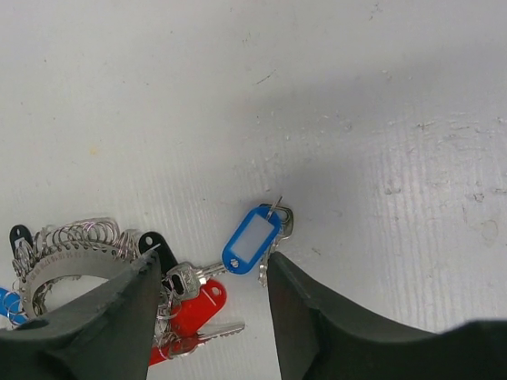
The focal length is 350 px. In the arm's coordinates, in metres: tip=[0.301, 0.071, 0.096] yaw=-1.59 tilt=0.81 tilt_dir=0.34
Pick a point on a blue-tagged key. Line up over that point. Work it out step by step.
Blue-tagged key: at (259, 227)
Going straight down, the gripper lands at: (256, 230)
Offset right in the image ~ 0.001 m
Offset up in the image ~ 0.001 m
Image right, in the arm's axes = (cos(yaw), sin(yaw)) = (cos(-1.59), sin(-1.59)) = (-0.019, -1.000)
Image up, in the arm's axes = (-sin(yaw), cos(yaw)) = (1.000, -0.019)
Move = offset right * image right + offset up * image up = 0.001 * (-0.019, -1.000) + 0.001 * (1.000, -0.019) = (0.001, -0.001) m
Target = tip + move = (0.301, 0.071) + (0.001, -0.001) = (0.302, 0.070) m
Length of the move = sqrt(0.001**2 + (-0.001)**2) = 0.001 m
Lined up to begin with (within 0.02 m)? 0.001 < 0.02, so yes
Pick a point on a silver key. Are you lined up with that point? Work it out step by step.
Silver key: at (193, 277)
Going straight down, the gripper lands at: (256, 230)
Offset right in the image ~ -0.044 m
Offset up in the image ~ -0.036 m
Image right, in the arm's axes = (cos(yaw), sin(yaw)) = (cos(-1.59), sin(-1.59)) = (-0.019, -1.000)
Image up, in the arm's axes = (-sin(yaw), cos(yaw)) = (1.000, -0.019)
Move = offset right * image right + offset up * image up = -0.044 * (-0.019, -1.000) + (-0.036) * (1.000, -0.019) = (-0.035, 0.045) m
Target = tip + move = (0.301, 0.071) + (-0.035, 0.045) = (0.266, 0.116) m
Length of the move = sqrt((-0.035)**2 + 0.045**2) = 0.057 m
Lined up (within 0.02 m)? 0.057 >= 0.02, so no
